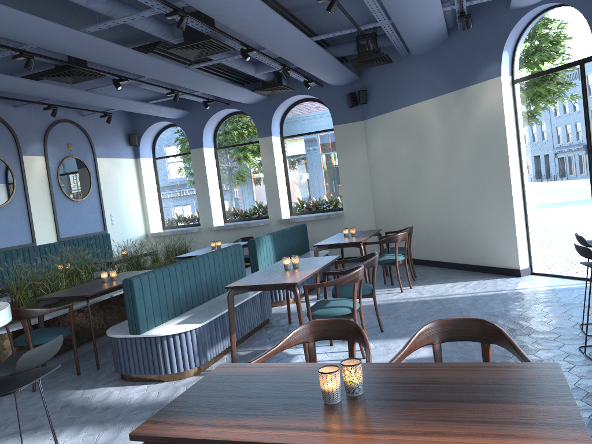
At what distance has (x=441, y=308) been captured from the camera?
580 cm

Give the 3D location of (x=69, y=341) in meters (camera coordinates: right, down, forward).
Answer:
(-2.65, 1.40, 6.00)

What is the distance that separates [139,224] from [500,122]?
25.7 feet

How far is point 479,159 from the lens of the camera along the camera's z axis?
726cm

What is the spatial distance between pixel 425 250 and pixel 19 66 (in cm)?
701

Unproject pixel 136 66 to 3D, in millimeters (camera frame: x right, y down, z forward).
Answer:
(-2075, -2022, 6655)

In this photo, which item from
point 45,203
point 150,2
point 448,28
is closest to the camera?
point 150,2

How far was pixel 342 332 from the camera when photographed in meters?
2.81

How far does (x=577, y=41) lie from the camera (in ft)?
19.5

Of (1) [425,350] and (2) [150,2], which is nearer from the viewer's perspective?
(1) [425,350]

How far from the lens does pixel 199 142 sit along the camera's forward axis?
10931 mm

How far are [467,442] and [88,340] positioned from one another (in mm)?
5789

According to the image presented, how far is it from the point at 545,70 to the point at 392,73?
9.40 feet

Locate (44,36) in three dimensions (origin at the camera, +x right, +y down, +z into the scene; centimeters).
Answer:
(-254, -188, 519)

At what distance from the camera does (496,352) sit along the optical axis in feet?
13.8

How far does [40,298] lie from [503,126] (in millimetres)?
5965

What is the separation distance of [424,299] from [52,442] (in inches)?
170

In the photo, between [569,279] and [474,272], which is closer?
[569,279]

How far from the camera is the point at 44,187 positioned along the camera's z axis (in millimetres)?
8995

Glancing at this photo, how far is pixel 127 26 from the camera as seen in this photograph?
662cm

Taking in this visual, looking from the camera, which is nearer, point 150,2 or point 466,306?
point 150,2

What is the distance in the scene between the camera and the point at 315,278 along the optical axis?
703cm

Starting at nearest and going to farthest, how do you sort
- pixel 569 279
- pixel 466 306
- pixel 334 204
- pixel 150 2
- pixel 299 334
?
pixel 299 334, pixel 150 2, pixel 466 306, pixel 569 279, pixel 334 204
